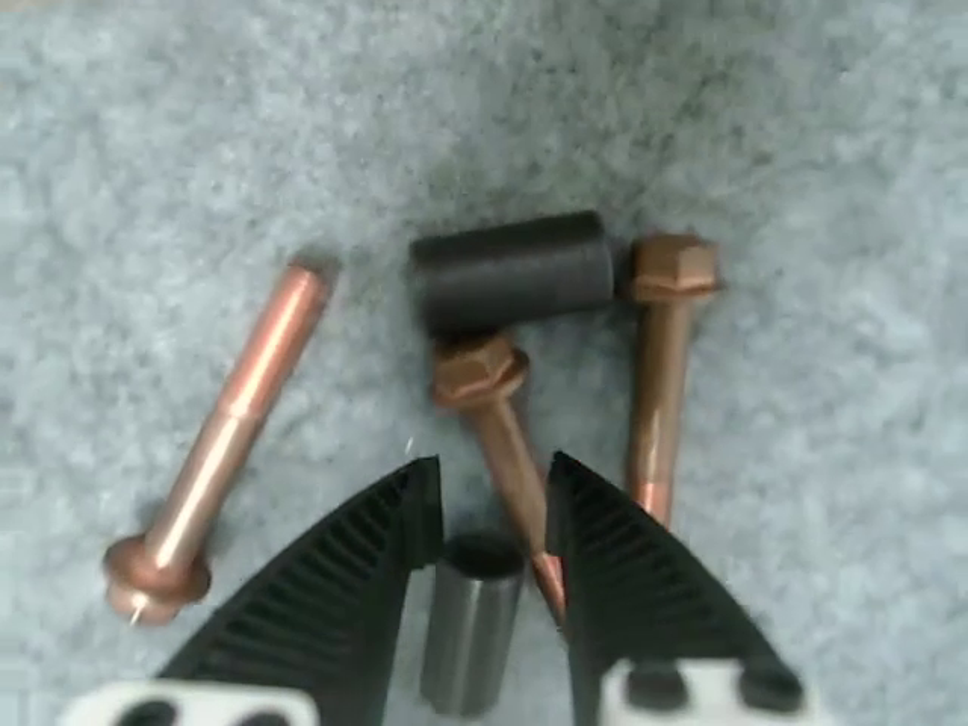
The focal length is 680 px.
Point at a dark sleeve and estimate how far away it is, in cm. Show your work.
Location: (472, 613)
Edges: (430, 618), (513, 630)
Apparent span = √((513 - 430)² + (630 - 618)²) = 84 px
Real span ≈ 1.7 cm
Distance from the camera = focal length · real span / apparent span = 680 · 1.7 / 84 = 13.8 cm
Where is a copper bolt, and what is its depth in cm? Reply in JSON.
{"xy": [507, 439], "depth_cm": 12.6}
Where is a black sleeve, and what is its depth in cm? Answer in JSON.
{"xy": [515, 273], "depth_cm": 11.4}
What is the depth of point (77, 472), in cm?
14.1
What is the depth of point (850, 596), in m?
0.153
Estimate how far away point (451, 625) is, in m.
0.133
